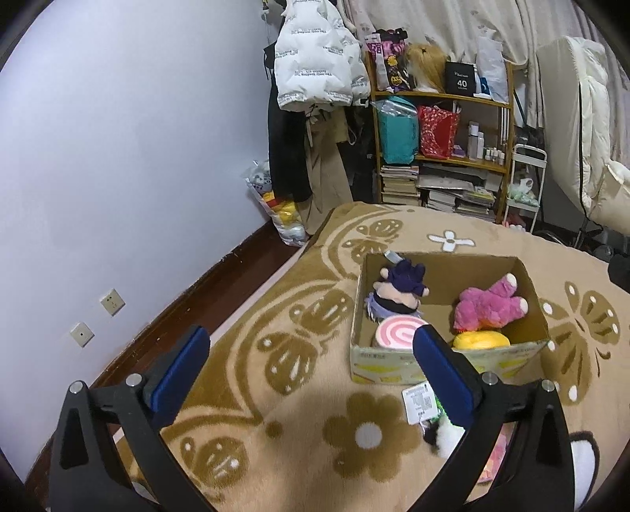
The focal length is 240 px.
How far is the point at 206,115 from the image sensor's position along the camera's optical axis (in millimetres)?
878

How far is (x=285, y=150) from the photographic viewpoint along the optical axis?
100.7 centimetres

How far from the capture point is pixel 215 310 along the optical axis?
1.072m

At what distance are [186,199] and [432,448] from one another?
3.666ft

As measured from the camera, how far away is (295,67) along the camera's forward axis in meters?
0.674

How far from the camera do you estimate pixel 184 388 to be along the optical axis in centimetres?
7.4

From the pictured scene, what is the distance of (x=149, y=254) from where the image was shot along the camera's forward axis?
0.838 meters

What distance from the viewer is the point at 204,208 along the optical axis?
1027 millimetres

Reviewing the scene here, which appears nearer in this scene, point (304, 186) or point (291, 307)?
point (291, 307)

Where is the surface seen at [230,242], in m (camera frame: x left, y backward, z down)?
(0.423, -1.215, -0.075)

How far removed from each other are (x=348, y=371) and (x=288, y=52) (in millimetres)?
991

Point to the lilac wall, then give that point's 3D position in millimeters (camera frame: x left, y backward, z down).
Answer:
(118, 138), at (707, -597, -435)

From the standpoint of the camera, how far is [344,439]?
0.224 metres

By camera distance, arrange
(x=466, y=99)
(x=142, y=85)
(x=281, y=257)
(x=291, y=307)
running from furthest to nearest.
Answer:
(x=281, y=257) → (x=466, y=99) → (x=142, y=85) → (x=291, y=307)

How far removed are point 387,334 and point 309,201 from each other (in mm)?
1009

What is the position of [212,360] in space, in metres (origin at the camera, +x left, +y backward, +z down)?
(0.161, -0.346, 0.168)

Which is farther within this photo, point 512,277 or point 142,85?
point 142,85

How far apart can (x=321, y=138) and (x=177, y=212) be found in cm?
72.1

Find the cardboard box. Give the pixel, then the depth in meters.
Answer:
(394, 364), 0.225 meters
